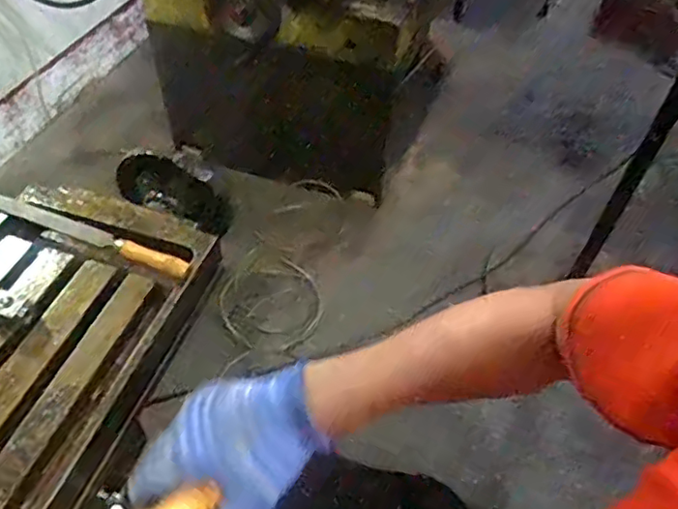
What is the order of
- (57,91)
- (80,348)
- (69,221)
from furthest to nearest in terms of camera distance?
1. (57,91)
2. (69,221)
3. (80,348)

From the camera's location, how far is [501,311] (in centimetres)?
41.7

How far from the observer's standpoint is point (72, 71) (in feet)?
7.322

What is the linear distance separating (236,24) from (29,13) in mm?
1119

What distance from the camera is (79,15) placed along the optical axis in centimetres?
221.8

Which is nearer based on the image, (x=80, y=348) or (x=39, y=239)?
(x=80, y=348)

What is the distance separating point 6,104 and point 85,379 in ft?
5.707

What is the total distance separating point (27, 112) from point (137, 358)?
1.772m

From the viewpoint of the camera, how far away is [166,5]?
5.235ft

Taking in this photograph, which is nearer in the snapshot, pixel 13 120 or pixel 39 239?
pixel 39 239

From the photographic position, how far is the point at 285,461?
0.373 meters

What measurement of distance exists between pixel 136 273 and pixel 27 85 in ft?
5.608

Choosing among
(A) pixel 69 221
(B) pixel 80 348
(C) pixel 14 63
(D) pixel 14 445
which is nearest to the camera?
(D) pixel 14 445

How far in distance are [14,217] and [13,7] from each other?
1.560m

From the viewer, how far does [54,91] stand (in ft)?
6.916

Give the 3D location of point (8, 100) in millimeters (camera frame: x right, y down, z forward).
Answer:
(-1090, -508, 1937)

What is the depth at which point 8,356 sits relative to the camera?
0.531m

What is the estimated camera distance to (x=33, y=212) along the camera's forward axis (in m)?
0.643

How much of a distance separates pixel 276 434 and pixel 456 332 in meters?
0.139

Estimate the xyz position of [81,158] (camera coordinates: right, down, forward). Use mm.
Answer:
(-948, -354, 2172)

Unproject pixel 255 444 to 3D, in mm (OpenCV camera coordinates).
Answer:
(-52, 119, 373)

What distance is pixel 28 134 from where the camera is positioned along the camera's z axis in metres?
2.023

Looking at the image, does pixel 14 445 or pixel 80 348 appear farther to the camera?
pixel 80 348
